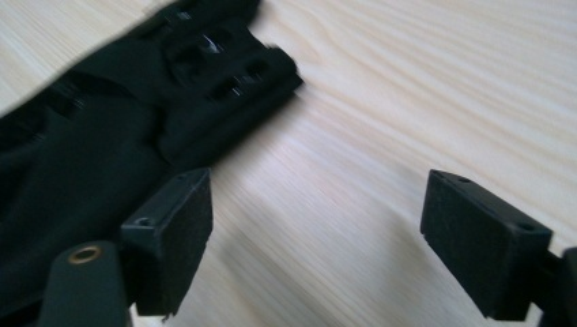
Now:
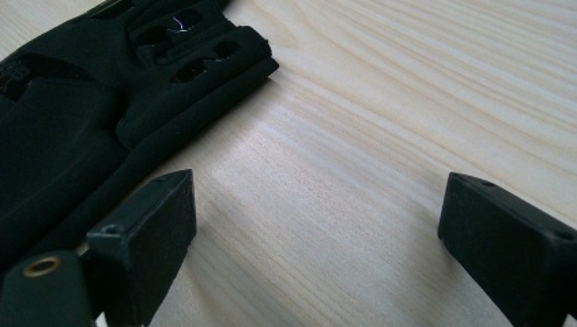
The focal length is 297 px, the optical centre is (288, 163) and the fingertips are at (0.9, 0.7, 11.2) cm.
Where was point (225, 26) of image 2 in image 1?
[254, 45]
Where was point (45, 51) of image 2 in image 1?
[91, 70]
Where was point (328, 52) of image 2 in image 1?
[350, 68]
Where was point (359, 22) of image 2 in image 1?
[379, 38]
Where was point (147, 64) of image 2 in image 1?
[183, 82]
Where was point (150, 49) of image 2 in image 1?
[185, 68]
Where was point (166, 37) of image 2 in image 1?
[199, 56]
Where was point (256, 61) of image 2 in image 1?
[283, 79]
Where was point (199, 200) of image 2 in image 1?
[233, 211]
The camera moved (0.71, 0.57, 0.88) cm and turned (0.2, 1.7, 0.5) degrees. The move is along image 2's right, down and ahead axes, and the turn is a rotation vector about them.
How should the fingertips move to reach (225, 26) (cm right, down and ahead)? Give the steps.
Same point in image 1: (254, 45)
Lens distortion: small
Without the rotation = (254, 45) rotated by (-0.2, -1.7, -0.5) degrees = (244, 46)
Shift in y = 46 - 26 = 20 px
Pixels from centre = 46 - 163 = -117 px
Depth = (focal length × move down - pixels from centre × move ahead) / shift = (297 × 0.57 - (-117) × 0.88) / 20 = (169.29 - (-102.96)) / 20 = 272.25 / 20 = 13.6 cm
Right of the camera = (x - centre x) × depth / focal length = (225 - 288) × 13.6 / 297 = -2.9 cm
Down from the camera = (y - centre y) × depth / focal length = (26 - 163) × 13.6 / 297 = -6.3 cm
Offset = (right, down, depth) - fingertips = (-2.9, -6.3, 13.6) - (0.9, 0.7, 11.2) = (-3.8, -7.0, 2.4) cm
Between the fingers? no
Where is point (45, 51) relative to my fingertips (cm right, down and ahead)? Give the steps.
Same point in image 1: (91, 70)
Lens distortion: small
Without the rotation = (91, 70) rotated by (-0.2, -1.7, -0.5) degrees = (77, 71)
Shift in x = 77 - 45 = 32 px
Pixels from centre = 77 - 288 = -211 px
Depth = (focal length × move right - pixels from centre × move ahead) / shift = (297 × 0.71 - (-211) × 0.88) / 32 = (210.87 - (-185.68)) / 32 = 396.55 / 32 = 12.4 cm
Right of the camera = (x - centre x) × depth / focal length = (45 - 288) × 12.4 / 297 = -10.1 cm
Down from the camera = (y - centre y) × depth / focal length = (51 - 163) × 12.4 / 297 = -4.7 cm
Offset = (right, down, depth) - fingertips = (-10.1, -4.7, 12.4) - (0.9, 0.7, 11.2) = (-11.0, -5.4, 1.2) cm
Between the fingers? no
